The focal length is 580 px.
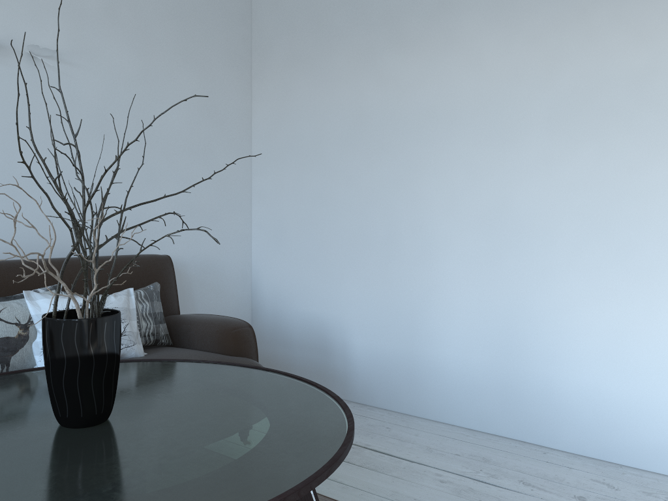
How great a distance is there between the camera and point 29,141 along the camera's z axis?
2541 mm

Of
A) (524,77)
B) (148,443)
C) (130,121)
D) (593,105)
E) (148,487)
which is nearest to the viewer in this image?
(148,487)

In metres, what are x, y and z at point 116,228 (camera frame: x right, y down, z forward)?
(-1.09, -0.16, 2.90)

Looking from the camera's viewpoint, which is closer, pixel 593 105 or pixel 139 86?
pixel 593 105

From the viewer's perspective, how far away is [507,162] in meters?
2.66

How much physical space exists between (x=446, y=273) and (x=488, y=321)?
308 mm

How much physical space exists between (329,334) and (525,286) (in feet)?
3.85

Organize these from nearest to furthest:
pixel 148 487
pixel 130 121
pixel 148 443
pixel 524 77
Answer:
pixel 148 487 → pixel 148 443 → pixel 524 77 → pixel 130 121

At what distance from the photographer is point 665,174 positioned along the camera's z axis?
2.28 meters

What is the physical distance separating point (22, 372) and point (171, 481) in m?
1.06

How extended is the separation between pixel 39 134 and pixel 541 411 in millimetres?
2570

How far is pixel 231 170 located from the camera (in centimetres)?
350

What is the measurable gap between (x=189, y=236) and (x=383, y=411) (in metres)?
1.44

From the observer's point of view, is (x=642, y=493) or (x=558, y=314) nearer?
(x=642, y=493)

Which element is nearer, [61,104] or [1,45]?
[1,45]

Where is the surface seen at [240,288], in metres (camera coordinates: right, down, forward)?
(-0.58, 0.17, 3.60)

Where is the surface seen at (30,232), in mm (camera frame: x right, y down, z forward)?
(-1344, -127, 2565)

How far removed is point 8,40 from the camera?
8.05 ft

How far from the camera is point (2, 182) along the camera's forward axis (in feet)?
8.07

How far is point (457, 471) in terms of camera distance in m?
2.33

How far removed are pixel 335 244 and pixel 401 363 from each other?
2.47 feet

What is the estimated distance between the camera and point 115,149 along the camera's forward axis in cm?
288

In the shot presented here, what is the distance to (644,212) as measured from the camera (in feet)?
7.64
